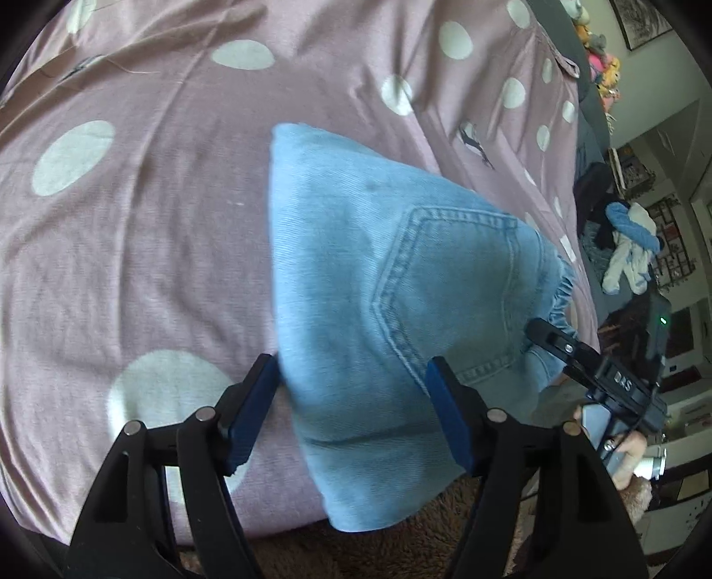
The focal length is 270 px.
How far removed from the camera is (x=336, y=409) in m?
0.105

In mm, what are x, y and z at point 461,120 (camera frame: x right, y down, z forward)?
(170, -277, 358)

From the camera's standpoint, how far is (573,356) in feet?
0.477

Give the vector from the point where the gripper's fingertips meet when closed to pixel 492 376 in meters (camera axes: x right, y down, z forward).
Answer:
(0.084, 0.017, 0.016)

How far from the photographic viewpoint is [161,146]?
11.8 centimetres

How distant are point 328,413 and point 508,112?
23.68 inches

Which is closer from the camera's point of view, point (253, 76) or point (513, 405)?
point (513, 405)

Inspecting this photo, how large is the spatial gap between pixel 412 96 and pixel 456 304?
30.4 centimetres

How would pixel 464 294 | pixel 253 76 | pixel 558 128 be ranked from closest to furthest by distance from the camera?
pixel 464 294, pixel 253 76, pixel 558 128

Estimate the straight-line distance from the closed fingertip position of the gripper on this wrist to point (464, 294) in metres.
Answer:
0.067

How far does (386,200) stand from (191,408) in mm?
127

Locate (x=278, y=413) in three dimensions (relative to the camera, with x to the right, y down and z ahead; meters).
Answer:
(-0.034, 0.054, 0.108)

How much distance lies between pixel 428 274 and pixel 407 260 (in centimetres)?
1.3

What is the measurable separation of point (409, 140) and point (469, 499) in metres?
0.326

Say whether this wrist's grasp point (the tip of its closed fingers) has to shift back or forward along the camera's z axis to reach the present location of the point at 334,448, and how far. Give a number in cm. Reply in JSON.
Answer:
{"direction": "back", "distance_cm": 2.8}

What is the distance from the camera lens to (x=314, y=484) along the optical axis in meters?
0.103

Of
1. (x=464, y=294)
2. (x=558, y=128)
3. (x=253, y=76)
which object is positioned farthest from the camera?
(x=558, y=128)

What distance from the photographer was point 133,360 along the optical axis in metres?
0.083

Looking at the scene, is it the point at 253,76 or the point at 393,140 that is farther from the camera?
the point at 393,140

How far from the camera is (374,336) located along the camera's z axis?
11.7cm

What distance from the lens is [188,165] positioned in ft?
0.411

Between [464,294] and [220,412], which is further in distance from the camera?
[464,294]

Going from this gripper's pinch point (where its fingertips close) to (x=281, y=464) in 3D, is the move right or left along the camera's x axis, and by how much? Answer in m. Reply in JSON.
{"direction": "left", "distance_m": 0.032}

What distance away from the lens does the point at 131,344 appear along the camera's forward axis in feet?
0.277

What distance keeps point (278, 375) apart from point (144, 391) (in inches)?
2.43

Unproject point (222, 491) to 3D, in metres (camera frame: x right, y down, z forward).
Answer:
(-0.031, 0.046, 0.045)

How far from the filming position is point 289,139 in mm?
140
